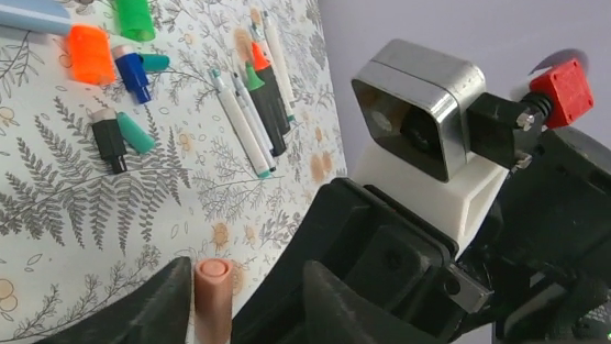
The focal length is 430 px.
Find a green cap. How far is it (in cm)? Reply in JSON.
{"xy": [131, 0], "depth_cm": 29.6}
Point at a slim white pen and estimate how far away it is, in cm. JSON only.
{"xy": [251, 143], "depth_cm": 40.8}
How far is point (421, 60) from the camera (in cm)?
14.4
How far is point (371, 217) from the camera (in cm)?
17.2
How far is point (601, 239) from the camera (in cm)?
18.9
